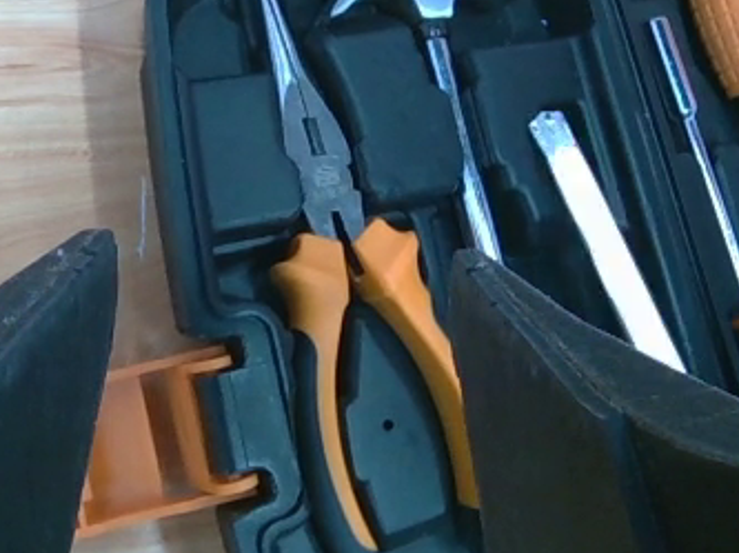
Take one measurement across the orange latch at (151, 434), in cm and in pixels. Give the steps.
Physical size ≈ 3.7 cm
Opposite edges: (135, 364), (170, 516)
Size in pixels = √((170 - 135)² + (516 - 364)²) = 156 px
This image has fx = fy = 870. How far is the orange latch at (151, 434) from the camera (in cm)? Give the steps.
Depth = focal length · physical size / size in pixels = 870 · 3.7 / 156 = 20.6 cm
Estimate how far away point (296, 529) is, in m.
0.201
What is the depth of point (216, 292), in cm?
20.3
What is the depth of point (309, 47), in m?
0.242
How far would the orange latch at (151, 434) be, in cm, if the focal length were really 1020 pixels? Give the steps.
Depth = focal length · physical size / size in pixels = 1020 · 3.7 / 156 = 24.2 cm
